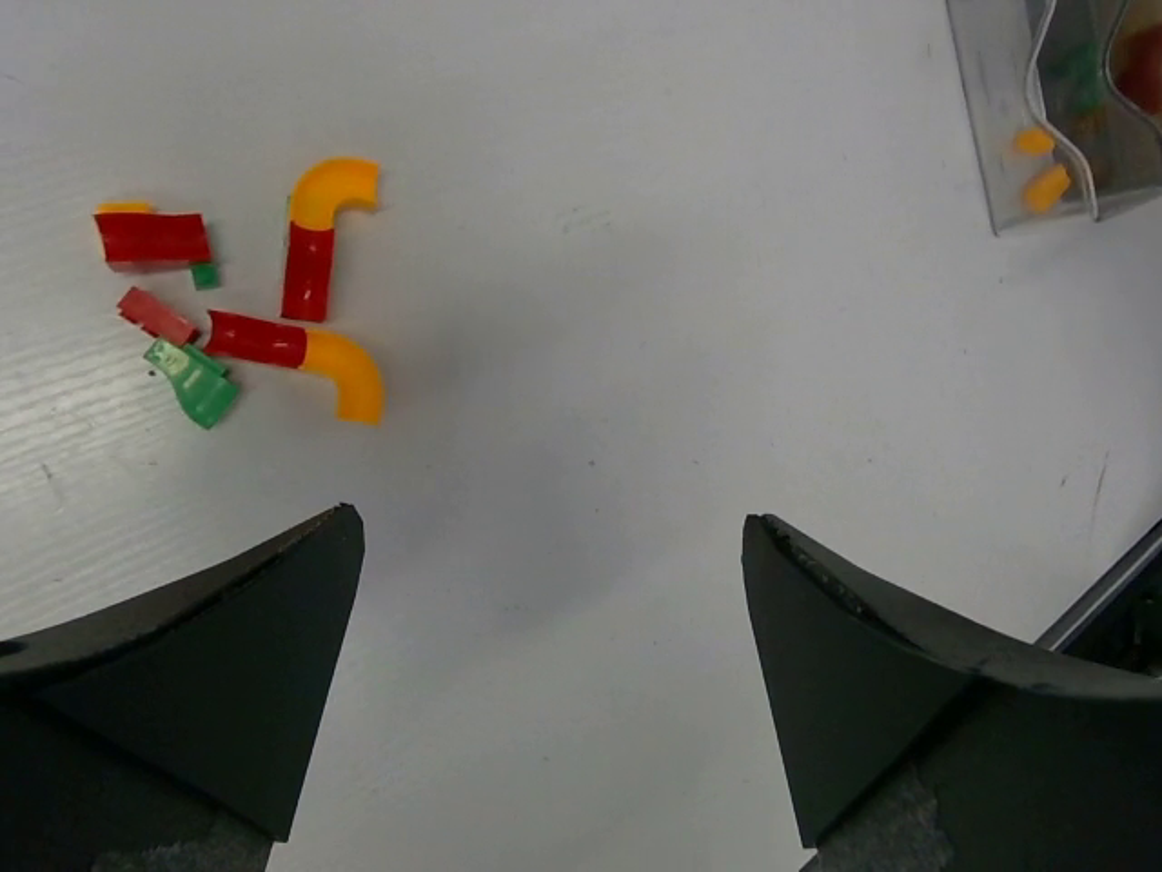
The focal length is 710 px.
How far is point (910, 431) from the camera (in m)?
0.433
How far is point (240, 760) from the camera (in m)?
0.098
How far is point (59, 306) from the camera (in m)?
0.246
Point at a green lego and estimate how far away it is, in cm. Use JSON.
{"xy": [204, 389], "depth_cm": 25.4}
